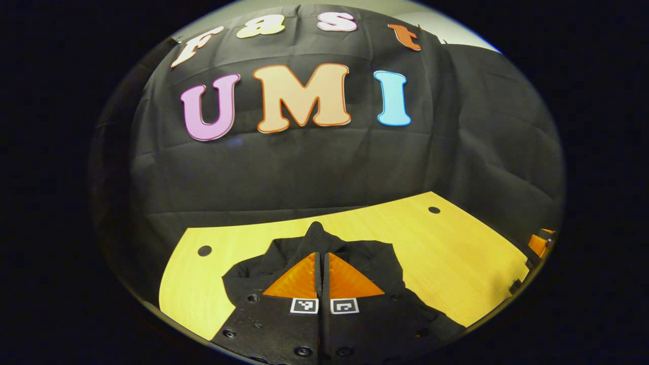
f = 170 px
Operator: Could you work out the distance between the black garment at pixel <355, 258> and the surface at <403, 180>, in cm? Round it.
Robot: 45
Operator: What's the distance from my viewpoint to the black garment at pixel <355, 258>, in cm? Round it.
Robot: 32
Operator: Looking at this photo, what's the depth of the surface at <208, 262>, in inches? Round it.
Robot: 12
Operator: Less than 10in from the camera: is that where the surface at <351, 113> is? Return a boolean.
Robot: False
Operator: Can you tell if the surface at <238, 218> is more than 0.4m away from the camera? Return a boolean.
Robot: True
